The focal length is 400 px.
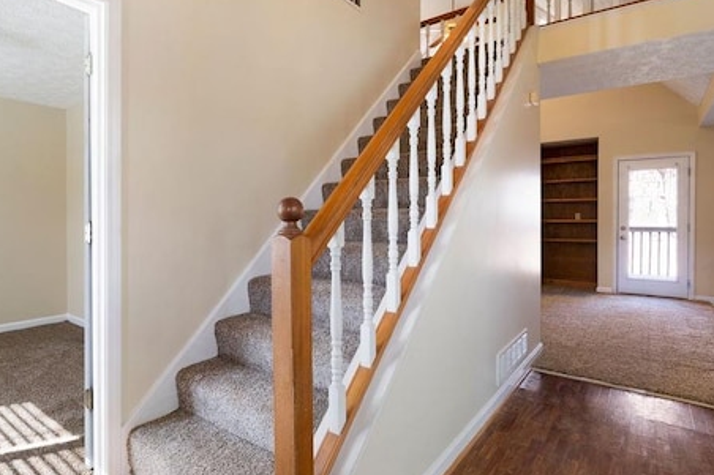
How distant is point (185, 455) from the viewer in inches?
59.8

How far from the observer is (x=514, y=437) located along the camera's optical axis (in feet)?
7.23

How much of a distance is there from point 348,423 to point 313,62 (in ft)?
7.28

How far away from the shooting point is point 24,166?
3.83 m

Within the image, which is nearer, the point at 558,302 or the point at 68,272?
the point at 68,272

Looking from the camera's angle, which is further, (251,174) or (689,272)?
(689,272)

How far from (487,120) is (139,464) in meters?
2.35

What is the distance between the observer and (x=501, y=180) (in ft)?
7.73

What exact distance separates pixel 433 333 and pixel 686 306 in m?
5.16

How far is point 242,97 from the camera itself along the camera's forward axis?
2.13 metres

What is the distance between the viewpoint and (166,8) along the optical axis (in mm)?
1732

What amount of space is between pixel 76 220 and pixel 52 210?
26cm

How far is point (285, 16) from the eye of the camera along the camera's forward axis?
2.40 m

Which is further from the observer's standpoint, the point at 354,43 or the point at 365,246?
the point at 354,43

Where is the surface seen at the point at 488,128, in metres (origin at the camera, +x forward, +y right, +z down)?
(2.25, 0.70, -0.60)

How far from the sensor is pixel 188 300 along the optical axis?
1.91m

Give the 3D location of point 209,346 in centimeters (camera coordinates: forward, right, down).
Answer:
(200, -75, 54)

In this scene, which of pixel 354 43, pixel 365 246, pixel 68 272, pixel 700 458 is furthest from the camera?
pixel 68 272

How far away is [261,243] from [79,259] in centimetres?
302

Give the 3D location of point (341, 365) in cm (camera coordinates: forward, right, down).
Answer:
(125, -5, 38)

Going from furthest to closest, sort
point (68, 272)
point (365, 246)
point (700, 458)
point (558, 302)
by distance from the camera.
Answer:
point (558, 302) > point (68, 272) > point (700, 458) > point (365, 246)

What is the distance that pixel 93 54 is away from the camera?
1514mm

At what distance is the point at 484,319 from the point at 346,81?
1.90 meters
